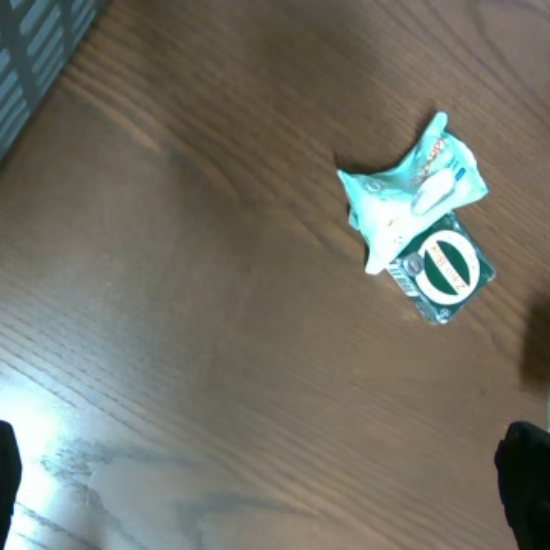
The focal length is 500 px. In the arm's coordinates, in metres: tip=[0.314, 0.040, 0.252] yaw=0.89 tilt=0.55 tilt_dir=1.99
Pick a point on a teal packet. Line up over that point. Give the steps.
Teal packet: pixel (401, 197)
Going straight down, the gripper lands at: (153, 335)
Error right in the image ~ 0.167 m
Error up in the image ~ 0.098 m
Image right, in the arm's axes = (cos(yaw), sin(yaw)) = (cos(0.89), sin(0.89)) = (0.629, 0.777)
Image up, in the arm's axes = (-sin(yaw), cos(yaw)) = (-0.777, 0.629)
Move = error right * image right + error up * image up = 0.167 * (0.629, 0.777) + 0.098 * (-0.777, 0.629) = (0.029, 0.191) m
Target = tip + move = (0.314, 0.040) + (0.029, 0.191) = (0.343, 0.231) m
Length of the move = sqrt(0.029**2 + 0.191**2) = 0.193 m
Lined up before moving (within 0.02 m)? 0.193 >= 0.02, so no
